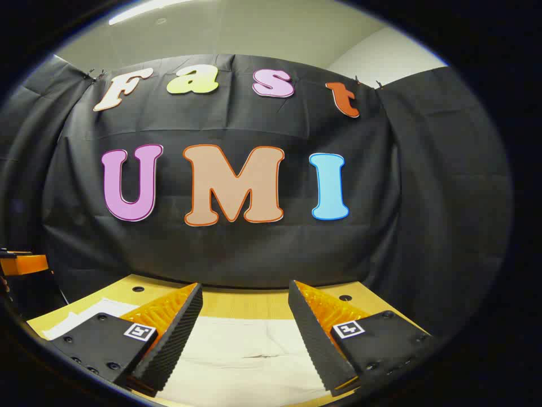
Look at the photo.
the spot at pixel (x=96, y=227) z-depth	43.6 cm
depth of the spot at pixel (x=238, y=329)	39.5 cm
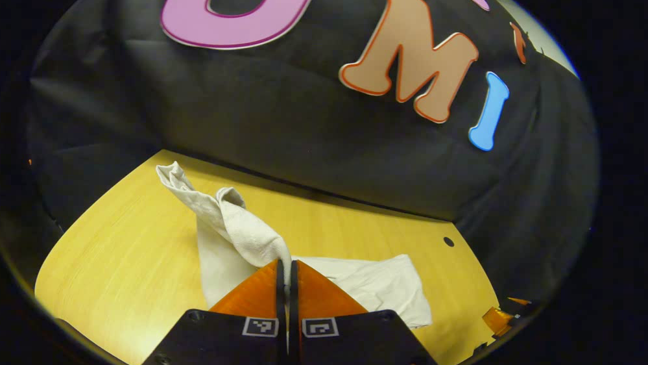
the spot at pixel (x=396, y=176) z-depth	50.7 cm
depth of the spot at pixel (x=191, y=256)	27.6 cm
